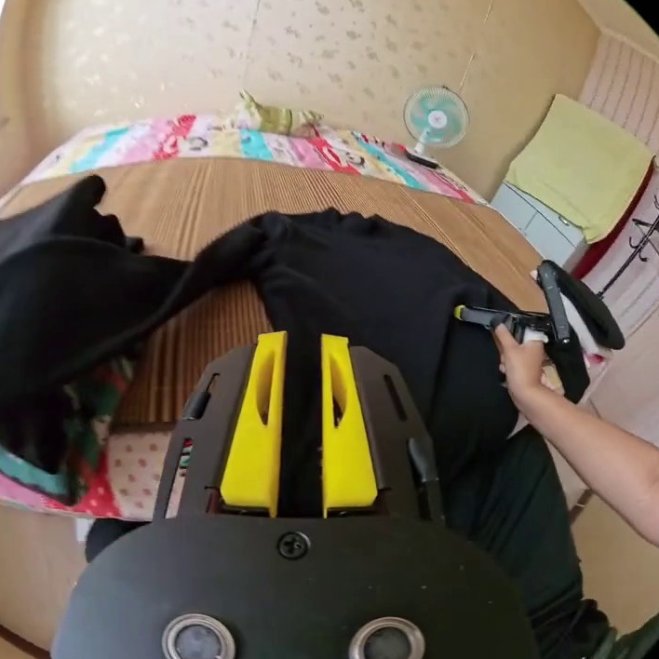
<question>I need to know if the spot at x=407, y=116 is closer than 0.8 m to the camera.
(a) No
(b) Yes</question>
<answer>a</answer>
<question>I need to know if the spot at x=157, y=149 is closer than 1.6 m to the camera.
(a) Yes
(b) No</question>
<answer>a</answer>
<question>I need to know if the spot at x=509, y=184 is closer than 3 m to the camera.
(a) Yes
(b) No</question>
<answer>a</answer>
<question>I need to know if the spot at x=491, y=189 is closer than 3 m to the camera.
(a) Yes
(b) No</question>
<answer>a</answer>
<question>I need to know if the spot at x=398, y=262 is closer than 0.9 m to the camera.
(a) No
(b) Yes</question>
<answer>b</answer>
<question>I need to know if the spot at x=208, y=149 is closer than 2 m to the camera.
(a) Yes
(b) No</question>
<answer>a</answer>
